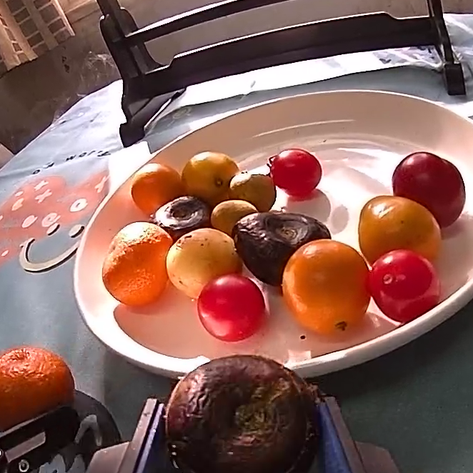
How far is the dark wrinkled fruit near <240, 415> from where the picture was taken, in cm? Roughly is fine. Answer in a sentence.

The dark wrinkled fruit near <240, 415> lies at roughly 11 centimeters from the camera.

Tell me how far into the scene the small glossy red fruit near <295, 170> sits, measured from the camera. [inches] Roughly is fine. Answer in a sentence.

From where the picture was taken, the small glossy red fruit near <295, 170> is about 10 inches away.

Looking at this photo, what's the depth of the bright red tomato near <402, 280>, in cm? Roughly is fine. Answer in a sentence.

From where the picture was taken, the bright red tomato near <402, 280> is about 16 centimeters away.

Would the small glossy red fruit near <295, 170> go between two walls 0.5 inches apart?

no

